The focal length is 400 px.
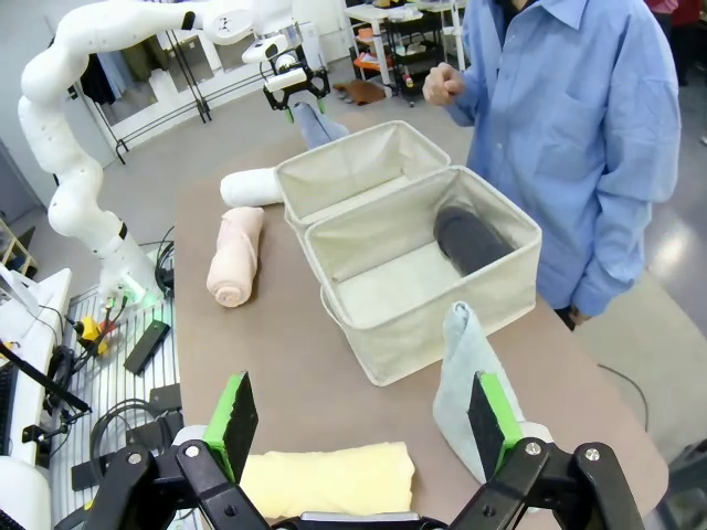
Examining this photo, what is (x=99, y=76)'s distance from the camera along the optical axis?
3.104 meters

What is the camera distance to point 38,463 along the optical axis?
2.222 feet

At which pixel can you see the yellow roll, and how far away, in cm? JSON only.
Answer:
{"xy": [326, 480], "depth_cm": 40.7}

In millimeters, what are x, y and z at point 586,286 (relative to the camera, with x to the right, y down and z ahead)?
(420, 22, 646)

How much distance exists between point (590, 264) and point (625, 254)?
3.03 inches

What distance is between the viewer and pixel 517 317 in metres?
0.567

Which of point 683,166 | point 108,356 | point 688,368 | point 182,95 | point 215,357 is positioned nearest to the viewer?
point 215,357

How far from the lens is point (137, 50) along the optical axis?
121.15 inches

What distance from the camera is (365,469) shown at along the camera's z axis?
407mm

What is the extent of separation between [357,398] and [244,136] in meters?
3.170

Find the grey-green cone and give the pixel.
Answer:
(470, 377)

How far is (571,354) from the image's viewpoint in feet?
1.662

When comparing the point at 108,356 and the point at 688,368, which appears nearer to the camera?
the point at 108,356

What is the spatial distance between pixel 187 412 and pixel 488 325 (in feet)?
1.599

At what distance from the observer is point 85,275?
8.205 ft

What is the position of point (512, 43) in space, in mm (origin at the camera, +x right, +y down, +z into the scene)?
(244, -357, 516)

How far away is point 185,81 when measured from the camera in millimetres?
3656

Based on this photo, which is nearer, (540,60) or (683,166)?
(540,60)

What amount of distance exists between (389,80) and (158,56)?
7.719 ft
